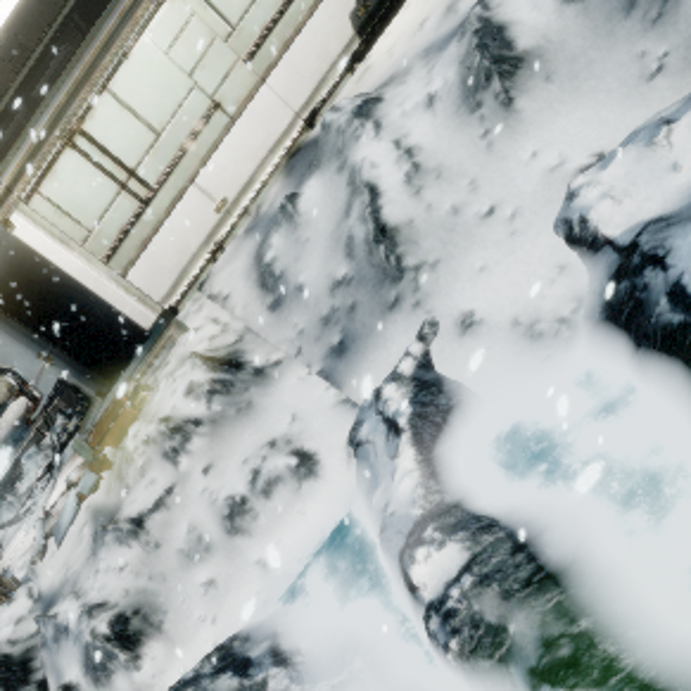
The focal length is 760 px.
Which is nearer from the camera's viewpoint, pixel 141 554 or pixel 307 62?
pixel 141 554

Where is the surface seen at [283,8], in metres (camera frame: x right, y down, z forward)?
(-1.00, -4.86, 12.08)

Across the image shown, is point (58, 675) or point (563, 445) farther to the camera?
point (58, 675)

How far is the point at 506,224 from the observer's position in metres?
8.23

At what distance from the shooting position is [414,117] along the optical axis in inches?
383

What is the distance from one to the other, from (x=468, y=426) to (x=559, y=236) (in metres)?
2.03

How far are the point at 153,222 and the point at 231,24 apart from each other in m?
3.00

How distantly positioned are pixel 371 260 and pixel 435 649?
4.66 m

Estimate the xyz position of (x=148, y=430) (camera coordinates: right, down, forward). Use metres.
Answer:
(-2.51, 1.09, 9.35)

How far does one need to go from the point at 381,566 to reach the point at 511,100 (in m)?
5.23

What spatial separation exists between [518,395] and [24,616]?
7520 mm

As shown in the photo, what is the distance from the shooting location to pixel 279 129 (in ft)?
40.7

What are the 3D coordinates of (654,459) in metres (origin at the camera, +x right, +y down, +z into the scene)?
(2.23, 0.87, 5.83)

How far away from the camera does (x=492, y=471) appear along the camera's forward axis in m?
6.82

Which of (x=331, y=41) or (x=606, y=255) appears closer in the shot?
(x=606, y=255)

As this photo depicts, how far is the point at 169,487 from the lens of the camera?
29.3 ft

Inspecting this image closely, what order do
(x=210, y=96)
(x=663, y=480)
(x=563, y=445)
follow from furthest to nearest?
1. (x=210, y=96)
2. (x=563, y=445)
3. (x=663, y=480)

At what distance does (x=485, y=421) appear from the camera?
718cm

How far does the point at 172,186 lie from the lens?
39.0 ft

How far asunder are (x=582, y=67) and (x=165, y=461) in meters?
6.25

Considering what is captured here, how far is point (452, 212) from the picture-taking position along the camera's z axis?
28.6ft

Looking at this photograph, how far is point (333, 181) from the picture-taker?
10281 millimetres

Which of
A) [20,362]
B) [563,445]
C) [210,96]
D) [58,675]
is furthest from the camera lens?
[210,96]
